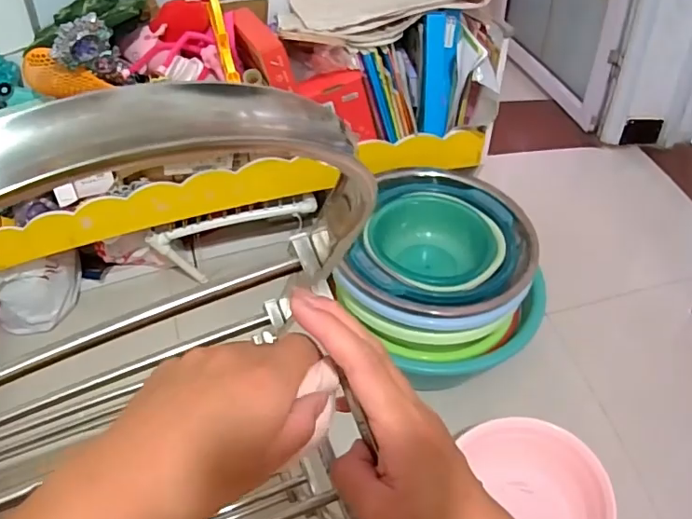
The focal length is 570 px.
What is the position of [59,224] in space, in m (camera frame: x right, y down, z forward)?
(-0.556, -0.088, 1.026)

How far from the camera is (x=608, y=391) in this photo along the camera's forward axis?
1.158 m

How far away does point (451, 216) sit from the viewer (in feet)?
3.588

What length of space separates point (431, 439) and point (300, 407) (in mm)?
66

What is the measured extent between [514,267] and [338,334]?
79.1 centimetres

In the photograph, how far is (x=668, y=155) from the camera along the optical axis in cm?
200.7

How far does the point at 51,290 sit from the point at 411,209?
808 mm

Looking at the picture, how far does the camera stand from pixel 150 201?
3.476 ft

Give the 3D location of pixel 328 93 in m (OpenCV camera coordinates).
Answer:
(-0.030, -0.315, 1.051)

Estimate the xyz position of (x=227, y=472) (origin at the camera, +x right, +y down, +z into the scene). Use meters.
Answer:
(-0.050, 0.089, 0.226)

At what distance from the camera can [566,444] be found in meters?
0.922

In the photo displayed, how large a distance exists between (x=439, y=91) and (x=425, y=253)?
34.9 cm

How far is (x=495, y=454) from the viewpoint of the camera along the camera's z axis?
1.014 metres

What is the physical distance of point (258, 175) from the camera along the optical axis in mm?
1159

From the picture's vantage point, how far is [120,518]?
19.6 centimetres

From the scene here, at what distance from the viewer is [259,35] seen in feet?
3.252
